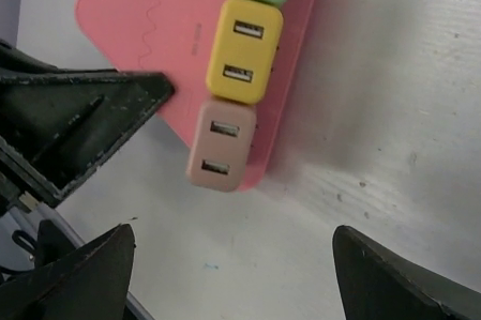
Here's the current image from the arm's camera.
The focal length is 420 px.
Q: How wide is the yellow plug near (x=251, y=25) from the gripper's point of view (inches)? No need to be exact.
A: 1 in.
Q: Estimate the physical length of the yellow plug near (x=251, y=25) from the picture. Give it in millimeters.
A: 40 mm.
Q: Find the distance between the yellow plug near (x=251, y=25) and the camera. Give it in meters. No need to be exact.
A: 0.17 m.
